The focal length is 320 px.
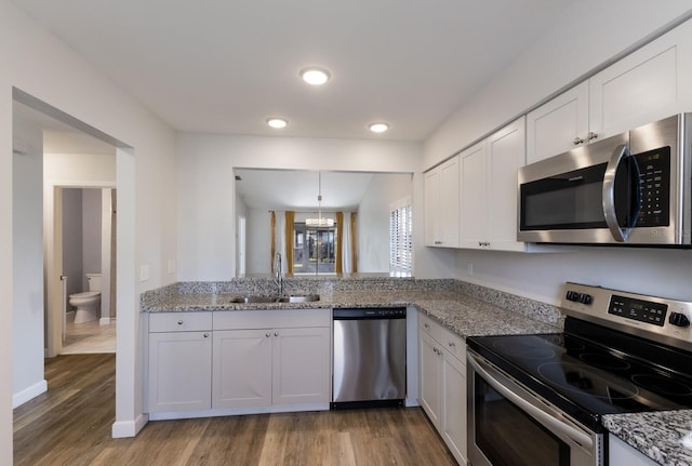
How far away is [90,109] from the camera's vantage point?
1911mm

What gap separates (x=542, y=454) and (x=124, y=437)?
265 centimetres

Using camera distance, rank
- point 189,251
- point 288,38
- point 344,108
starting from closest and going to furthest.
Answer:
point 288,38
point 344,108
point 189,251

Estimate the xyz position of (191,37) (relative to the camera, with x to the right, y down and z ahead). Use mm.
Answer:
(-781, -992, 1641)

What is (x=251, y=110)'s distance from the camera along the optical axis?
255 centimetres

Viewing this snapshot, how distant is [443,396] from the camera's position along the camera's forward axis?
2.16 m

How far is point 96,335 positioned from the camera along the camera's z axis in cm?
459

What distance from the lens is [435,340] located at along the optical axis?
2.31 meters

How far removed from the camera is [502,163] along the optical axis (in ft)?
6.61

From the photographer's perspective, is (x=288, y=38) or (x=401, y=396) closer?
(x=288, y=38)

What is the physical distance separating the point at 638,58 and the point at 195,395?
10.6 feet

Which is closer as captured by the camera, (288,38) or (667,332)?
(667,332)

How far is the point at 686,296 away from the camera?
4.20 ft

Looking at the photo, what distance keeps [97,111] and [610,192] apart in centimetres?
264

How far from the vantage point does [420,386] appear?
8.72ft

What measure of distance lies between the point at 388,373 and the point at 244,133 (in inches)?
99.3

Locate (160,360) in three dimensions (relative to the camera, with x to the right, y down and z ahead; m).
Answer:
(-1.44, 0.99, 2.51)

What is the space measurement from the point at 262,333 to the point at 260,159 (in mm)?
1621

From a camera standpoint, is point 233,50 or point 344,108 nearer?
point 233,50

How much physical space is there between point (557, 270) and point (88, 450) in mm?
3250

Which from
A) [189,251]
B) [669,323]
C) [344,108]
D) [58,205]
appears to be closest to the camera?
[669,323]

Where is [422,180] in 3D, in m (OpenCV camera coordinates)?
(0.79, -0.55, 3.34)

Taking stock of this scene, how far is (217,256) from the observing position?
122 inches
